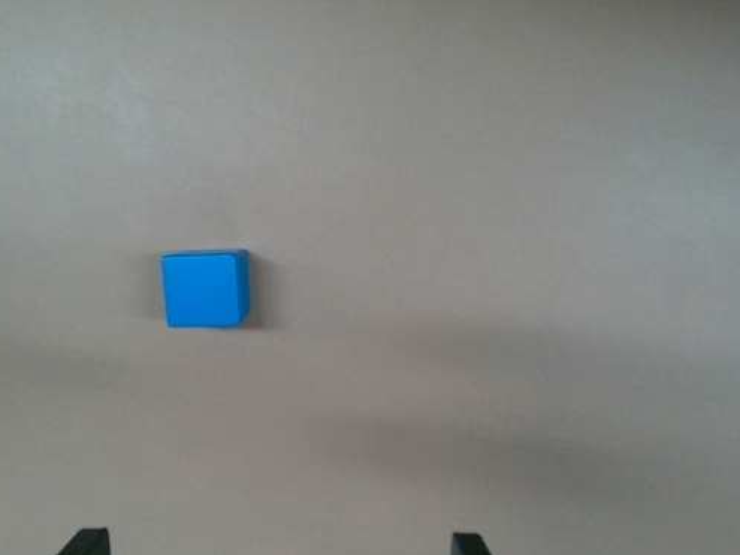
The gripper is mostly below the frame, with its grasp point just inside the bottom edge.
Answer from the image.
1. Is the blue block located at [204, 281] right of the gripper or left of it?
left
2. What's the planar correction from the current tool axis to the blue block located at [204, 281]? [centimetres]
left: 6.7; up: 6.9
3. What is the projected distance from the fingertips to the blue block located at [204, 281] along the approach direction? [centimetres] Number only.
22.8
